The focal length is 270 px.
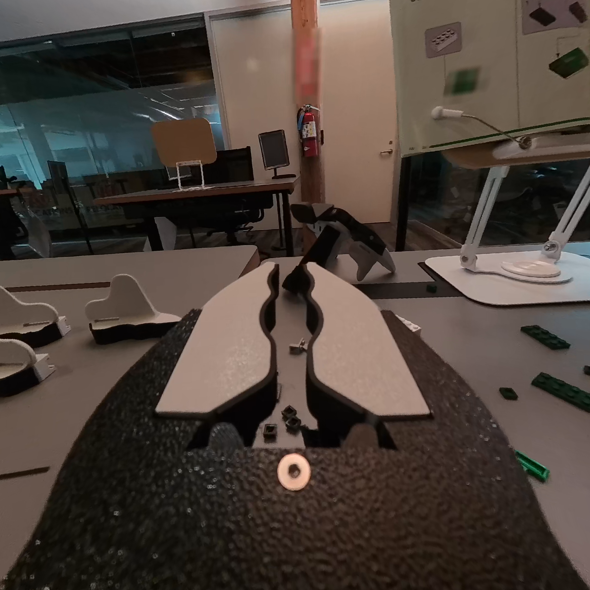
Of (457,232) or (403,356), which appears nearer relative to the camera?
(403,356)

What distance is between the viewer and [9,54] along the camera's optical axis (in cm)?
312.7

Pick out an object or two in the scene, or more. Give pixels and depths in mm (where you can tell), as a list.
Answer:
- instruction booklet (491,50)
- grey counter (456,346): 254 mm

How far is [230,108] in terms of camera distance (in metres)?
3.21

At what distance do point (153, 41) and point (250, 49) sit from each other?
1.20 meters

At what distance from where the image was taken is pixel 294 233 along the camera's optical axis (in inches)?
137.98

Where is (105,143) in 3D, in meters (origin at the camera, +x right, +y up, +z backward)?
(-2.606, 2.092, -3.563)

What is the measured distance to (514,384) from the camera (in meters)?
0.21

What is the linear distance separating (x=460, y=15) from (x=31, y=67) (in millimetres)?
5218

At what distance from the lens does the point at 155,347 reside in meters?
0.08

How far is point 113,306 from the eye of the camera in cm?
24.2

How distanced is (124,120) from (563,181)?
16.711ft

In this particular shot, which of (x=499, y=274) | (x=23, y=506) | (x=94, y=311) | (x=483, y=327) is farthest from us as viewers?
(x=499, y=274)

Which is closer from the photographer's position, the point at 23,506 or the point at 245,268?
the point at 23,506

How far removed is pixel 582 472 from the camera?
0.502 feet

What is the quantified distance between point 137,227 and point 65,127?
1.51 meters

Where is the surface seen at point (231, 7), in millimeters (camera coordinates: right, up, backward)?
(-697, 3104, -2767)

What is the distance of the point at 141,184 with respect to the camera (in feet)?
12.40
